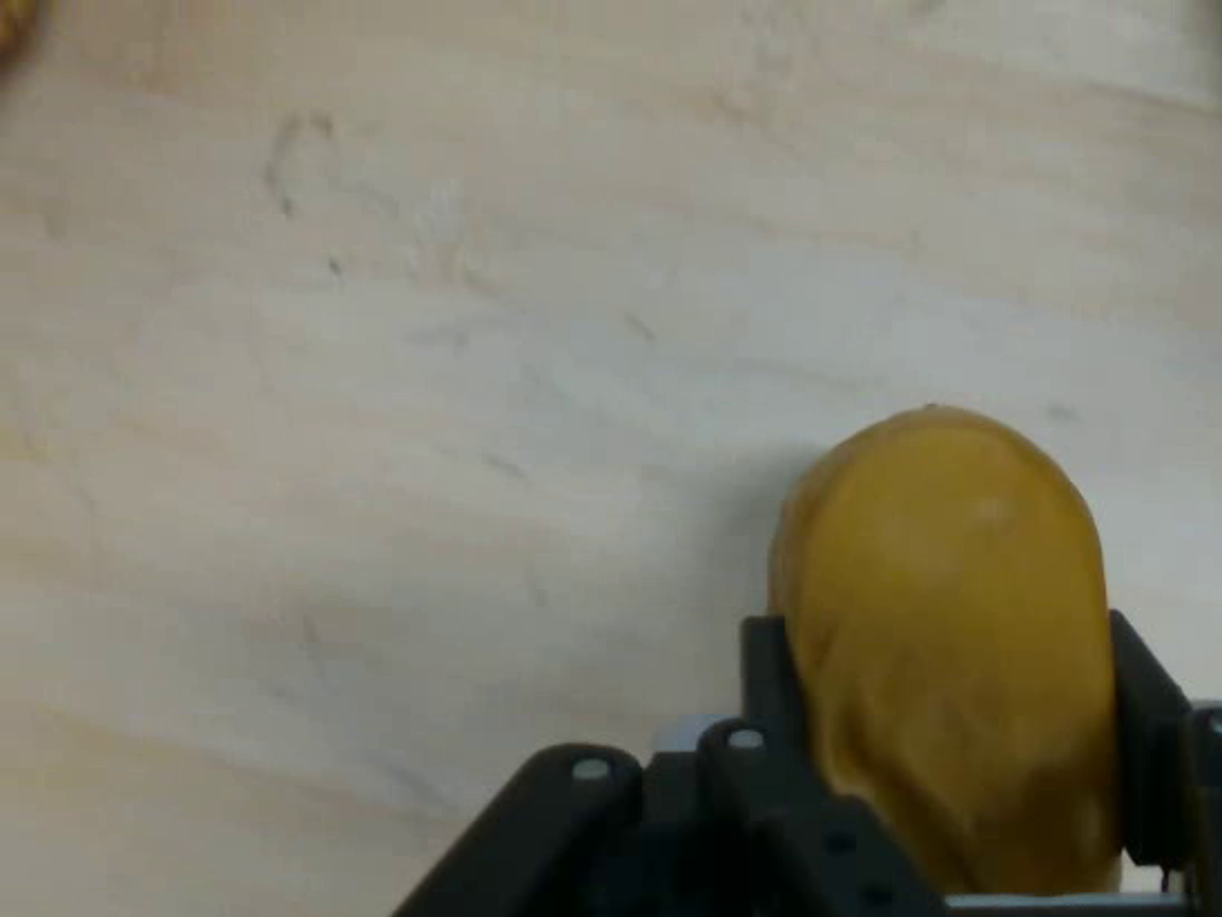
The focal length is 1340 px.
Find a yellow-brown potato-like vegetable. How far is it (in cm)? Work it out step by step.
Position in the image: (973, 730)
Opposite edges: (799, 668), (1110, 641)
Span in the image = √((1110 − 799)² + (668 − 641)²) = 312 px
Actual span ≈ 3.9 cm
Distance = focal length × actual span ÷ span in the image = 1340 × 3.9 ÷ 312 = 16.8 cm
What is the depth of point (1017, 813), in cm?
16.3
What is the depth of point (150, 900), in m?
0.244
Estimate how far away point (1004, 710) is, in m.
0.165
